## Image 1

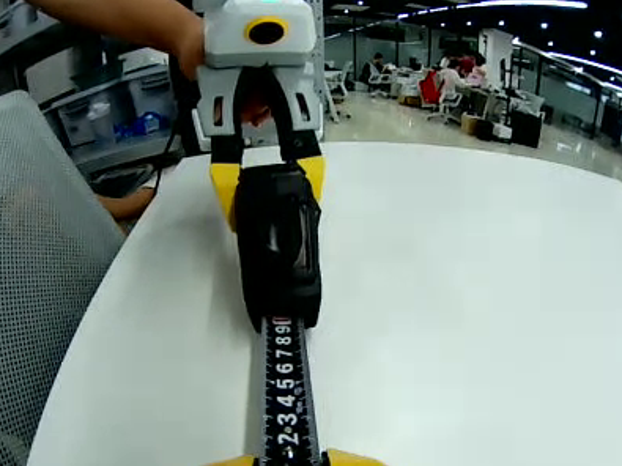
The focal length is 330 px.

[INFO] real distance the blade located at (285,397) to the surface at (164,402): 7.5 centimetres
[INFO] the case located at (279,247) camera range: 17.4 centimetres
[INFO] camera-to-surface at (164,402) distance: 15.0 centimetres
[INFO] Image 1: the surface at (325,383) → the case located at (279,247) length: 7.6 centimetres
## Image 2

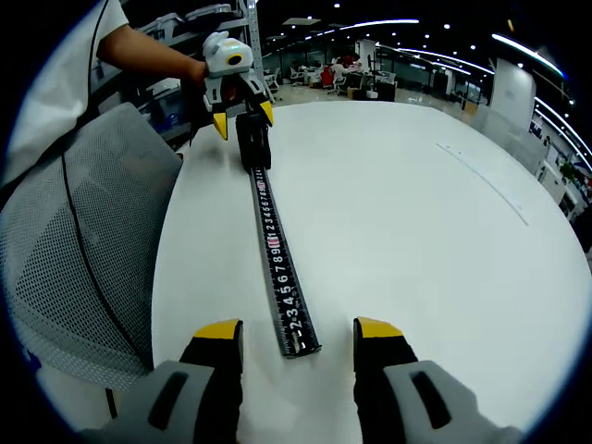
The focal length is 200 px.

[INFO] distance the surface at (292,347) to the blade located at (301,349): 0.6 centimetres
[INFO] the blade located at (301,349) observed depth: 11.2 centimetres
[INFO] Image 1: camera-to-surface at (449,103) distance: 442.6 centimetres
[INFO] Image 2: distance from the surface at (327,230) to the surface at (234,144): 30.7 centimetres
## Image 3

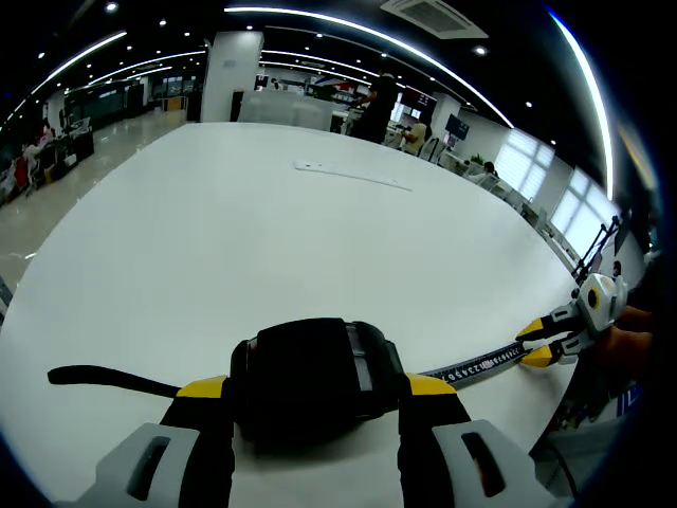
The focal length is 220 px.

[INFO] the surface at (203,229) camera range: 23.0 centimetres
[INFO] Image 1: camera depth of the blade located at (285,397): 12.8 centimetres
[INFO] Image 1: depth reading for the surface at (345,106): 496.0 centimetres
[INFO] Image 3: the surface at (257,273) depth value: 20.5 centimetres
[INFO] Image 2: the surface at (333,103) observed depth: 60.1 centimetres
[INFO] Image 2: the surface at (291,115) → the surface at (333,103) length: 21.9 centimetres
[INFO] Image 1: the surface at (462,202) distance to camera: 37.1 centimetres
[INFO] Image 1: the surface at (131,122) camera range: 112.0 centimetres
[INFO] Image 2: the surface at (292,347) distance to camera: 11.3 centimetres
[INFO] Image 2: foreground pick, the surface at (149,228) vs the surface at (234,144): the surface at (149,228)
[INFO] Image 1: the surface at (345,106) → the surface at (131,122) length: 431.5 centimetres
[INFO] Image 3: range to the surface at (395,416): 13.5 centimetres
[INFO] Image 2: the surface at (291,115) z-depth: 50.2 centimetres
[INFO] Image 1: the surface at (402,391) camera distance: 15.8 centimetres
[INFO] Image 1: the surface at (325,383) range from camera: 16.4 centimetres
